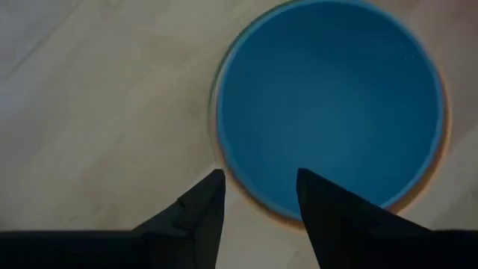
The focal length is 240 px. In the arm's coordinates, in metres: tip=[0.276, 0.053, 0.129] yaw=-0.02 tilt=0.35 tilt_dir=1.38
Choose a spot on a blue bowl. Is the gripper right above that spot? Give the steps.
Blue bowl: pixel (331, 101)
Going straight down, the gripper lands at: (243, 154)
Error right in the image ≈ 0.081 m
Error up in the image ≈ 0.051 m
Image right, in the arm's axes = (cos(yaw), sin(yaw)) = (cos(-0.02), sin(-0.02)) = (1.000, -0.020)
Image up, in the arm's axes = (-sin(yaw), cos(yaw)) = (0.020, 1.000)
Move = error right × image right + error up × image up = 0.081 × (1.000, -0.020) + 0.051 × (0.020, 1.000) = (0.082, 0.049) m
Goal = tip + move = (0.276, 0.053) + (0.082, 0.049) = (0.358, 0.102) m
Distance to move = √(0.082² + 0.049²) = 0.096 m
Lined up (within 0.02 m)? 0.096 ≥ 0.02, so no
